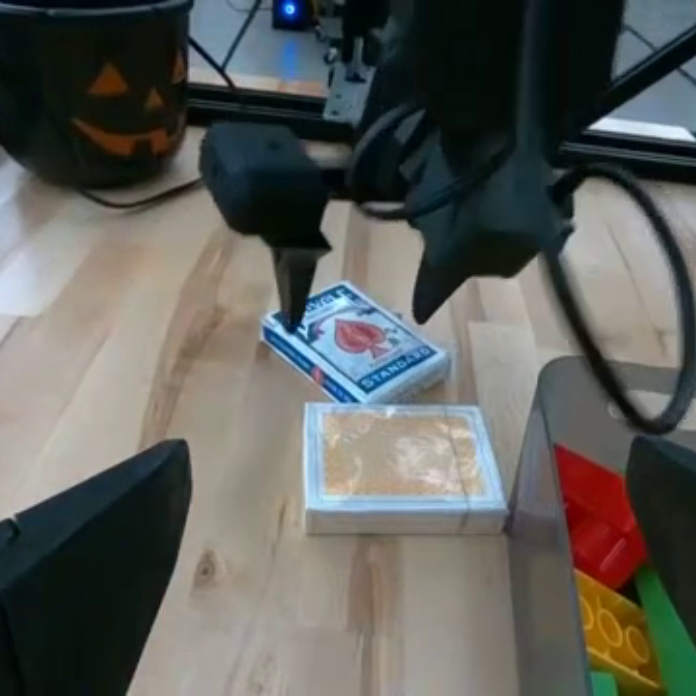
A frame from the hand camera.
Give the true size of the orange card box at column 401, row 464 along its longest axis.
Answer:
92 mm
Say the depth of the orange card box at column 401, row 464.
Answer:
297 mm
